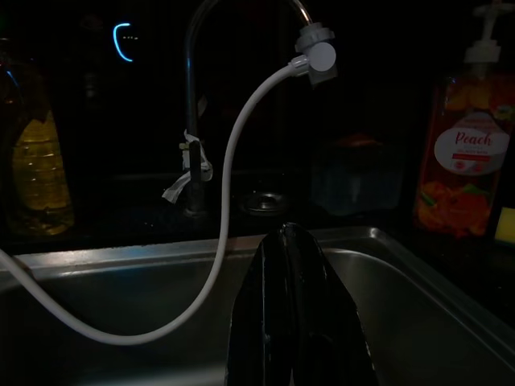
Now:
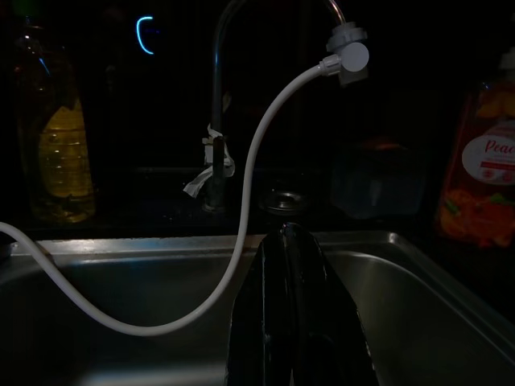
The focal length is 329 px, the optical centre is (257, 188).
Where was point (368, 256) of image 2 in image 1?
[350, 252]
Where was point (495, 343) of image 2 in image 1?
[471, 329]
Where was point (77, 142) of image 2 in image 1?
[51, 154]
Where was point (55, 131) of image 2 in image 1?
[27, 143]
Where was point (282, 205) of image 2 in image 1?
[264, 206]
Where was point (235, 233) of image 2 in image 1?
[217, 237]
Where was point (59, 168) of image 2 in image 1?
[34, 181]
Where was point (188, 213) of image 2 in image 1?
[170, 219]
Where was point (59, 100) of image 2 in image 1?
[30, 112]
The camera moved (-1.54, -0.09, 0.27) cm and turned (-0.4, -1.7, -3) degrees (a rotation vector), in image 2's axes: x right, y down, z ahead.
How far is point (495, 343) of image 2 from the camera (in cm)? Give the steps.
Match in image 1: (471, 329)
Lens distortion: small
Without the rotation = (471, 329) rotated by (0.4, 1.7, 3) degrees = (477, 340)
Parallax in x = 477 - 495 = -18 px
Pixels from centre = 477 - 257 = 220 px
Depth = (focal length * move right - pixels from centre * move ahead) / parallax = (329 * (-1.54) - 220 * 0.27) / (-18) = (-506.66 - 59.4) / (-18) = -566.06 / (-18) = 31.4 cm
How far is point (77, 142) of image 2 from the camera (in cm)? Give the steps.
Match in image 1: (51, 154)
Lens distortion: small
Without the rotation = (51, 154) rotated by (0.4, 1.7, 3) degrees = (66, 142)
Parallax in x = 66 - 77 = -11 px
Pixels from centre = 66 - 257 = -191 px
Depth = (focal length * move right - pixels from centre * move ahead) / parallax = (329 * (-1.54) - (-191) * 0.27) / (-11) = (-506.66 - (-51.57)) / (-11) = -455.09 / (-11) = 41.4 cm
